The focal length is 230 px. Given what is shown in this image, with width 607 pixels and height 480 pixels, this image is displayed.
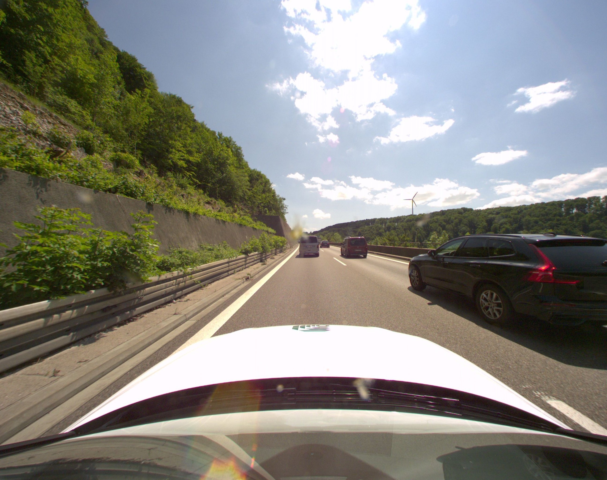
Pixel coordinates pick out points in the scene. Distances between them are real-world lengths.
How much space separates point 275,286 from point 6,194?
6074 mm

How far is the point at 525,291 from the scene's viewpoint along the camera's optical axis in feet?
11.1

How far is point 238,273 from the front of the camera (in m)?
9.75

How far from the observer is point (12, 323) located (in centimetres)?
250

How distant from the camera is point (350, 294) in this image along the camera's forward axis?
6.46 meters

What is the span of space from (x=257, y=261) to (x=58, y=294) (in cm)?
1085

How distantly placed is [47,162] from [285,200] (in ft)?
171

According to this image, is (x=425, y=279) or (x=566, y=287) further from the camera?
(x=425, y=279)

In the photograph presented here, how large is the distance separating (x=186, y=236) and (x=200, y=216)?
2338 millimetres

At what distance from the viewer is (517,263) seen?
3676 mm

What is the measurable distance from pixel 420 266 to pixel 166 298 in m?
6.66

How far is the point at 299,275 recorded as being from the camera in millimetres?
9840

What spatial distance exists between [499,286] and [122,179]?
1105 centimetres

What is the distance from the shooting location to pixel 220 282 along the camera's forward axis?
7.71 meters

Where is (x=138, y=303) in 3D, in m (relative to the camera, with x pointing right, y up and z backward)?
(-3.18, -1.21, -4.28)

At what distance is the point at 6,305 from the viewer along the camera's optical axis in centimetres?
285

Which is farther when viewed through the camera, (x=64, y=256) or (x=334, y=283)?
(x=334, y=283)

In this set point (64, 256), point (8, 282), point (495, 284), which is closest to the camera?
point (8, 282)

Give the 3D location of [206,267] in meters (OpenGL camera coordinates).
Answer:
(-3.17, -0.90, -7.15)

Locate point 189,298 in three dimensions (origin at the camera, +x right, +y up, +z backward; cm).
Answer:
(-295, -146, -566)

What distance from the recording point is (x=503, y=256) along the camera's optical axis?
13.1 feet

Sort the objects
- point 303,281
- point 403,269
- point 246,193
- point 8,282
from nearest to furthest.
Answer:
1. point 8,282
2. point 303,281
3. point 403,269
4. point 246,193

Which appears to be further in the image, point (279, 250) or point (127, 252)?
point (279, 250)
